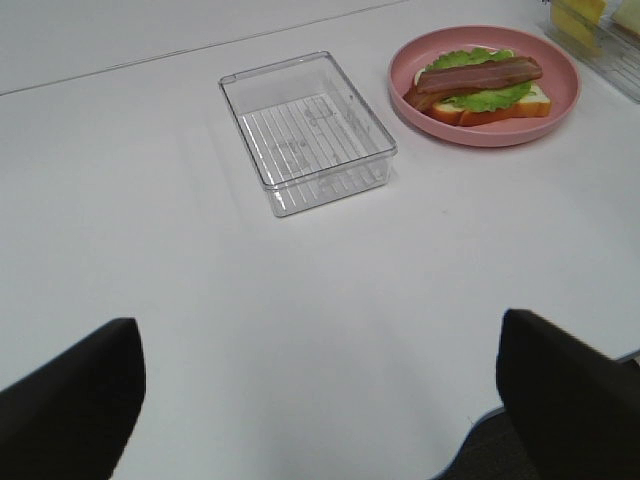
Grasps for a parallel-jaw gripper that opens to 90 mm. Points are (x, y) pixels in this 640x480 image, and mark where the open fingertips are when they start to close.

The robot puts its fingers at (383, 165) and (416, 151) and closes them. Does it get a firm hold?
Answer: No

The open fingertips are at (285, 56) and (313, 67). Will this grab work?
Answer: No

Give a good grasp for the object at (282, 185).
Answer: [[236, 156], [257, 154]]

